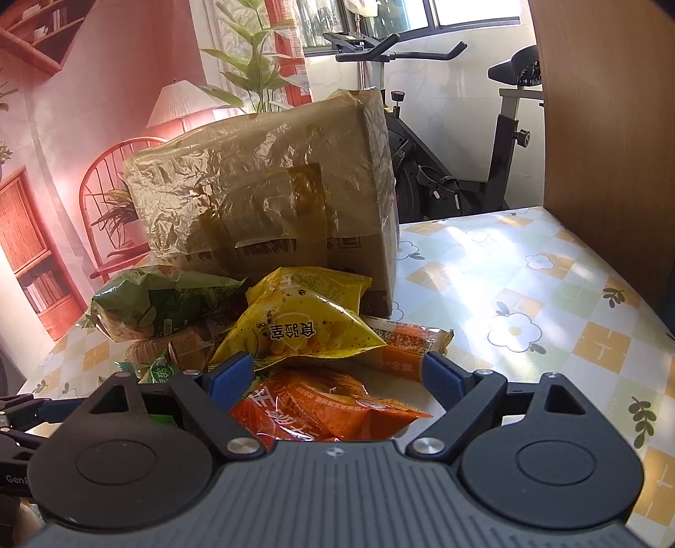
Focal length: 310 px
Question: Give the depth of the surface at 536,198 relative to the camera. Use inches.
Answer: 39.7in.

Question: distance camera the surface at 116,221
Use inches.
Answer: 31.5in.

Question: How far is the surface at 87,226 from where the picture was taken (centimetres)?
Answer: 74.3cm.

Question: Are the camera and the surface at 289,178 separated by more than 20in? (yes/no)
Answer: No.

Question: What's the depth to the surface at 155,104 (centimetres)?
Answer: 73.8cm.

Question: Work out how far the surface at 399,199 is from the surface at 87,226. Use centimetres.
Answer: 118.1cm.

